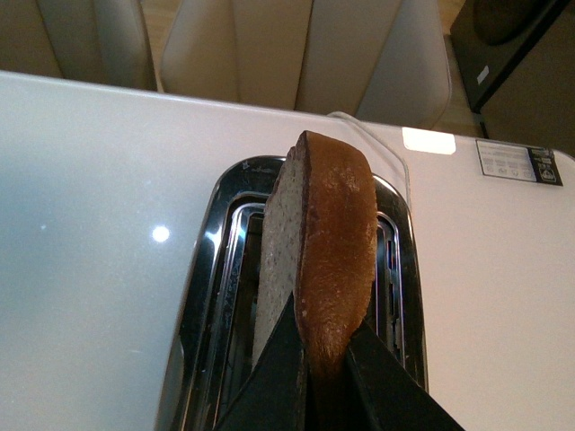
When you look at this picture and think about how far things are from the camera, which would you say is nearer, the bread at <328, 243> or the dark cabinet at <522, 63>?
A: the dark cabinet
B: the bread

B: the bread

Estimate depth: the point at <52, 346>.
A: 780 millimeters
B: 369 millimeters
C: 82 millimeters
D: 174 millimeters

B: 369 millimeters

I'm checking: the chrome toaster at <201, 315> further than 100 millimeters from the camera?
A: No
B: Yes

B: Yes

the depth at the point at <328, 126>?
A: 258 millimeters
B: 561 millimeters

B: 561 millimeters

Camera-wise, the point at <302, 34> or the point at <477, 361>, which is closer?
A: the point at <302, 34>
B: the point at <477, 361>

B: the point at <477, 361>

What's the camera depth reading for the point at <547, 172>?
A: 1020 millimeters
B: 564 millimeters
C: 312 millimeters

B: 564 millimeters

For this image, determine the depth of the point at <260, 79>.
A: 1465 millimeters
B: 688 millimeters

B: 688 millimeters

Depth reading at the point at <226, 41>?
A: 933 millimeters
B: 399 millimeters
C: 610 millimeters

C: 610 millimeters

